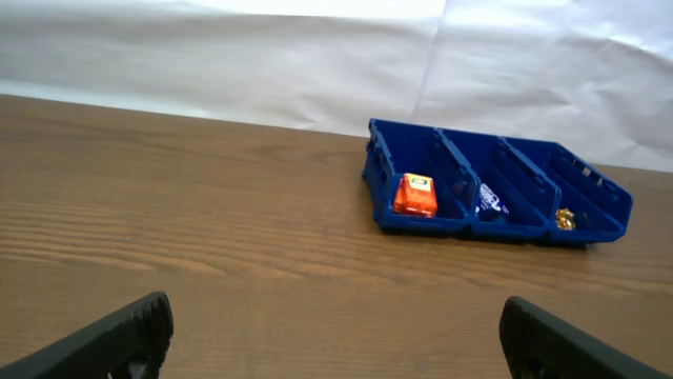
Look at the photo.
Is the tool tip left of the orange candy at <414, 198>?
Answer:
Yep
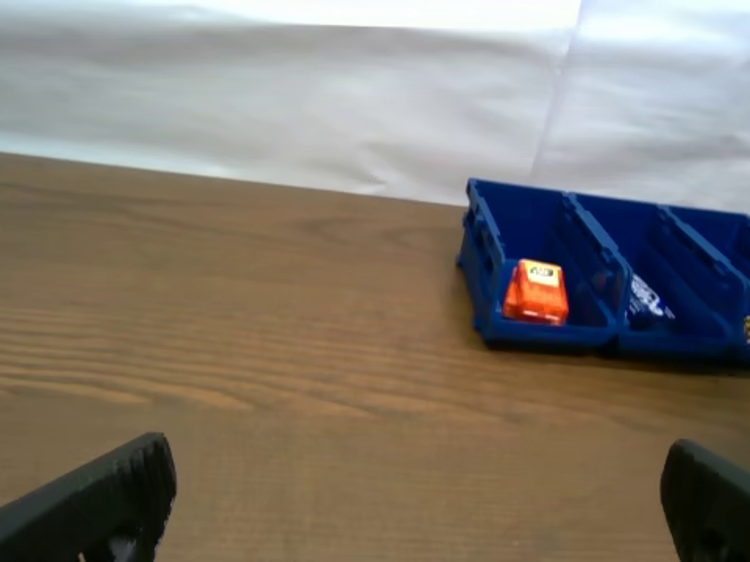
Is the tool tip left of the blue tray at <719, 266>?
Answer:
Yep
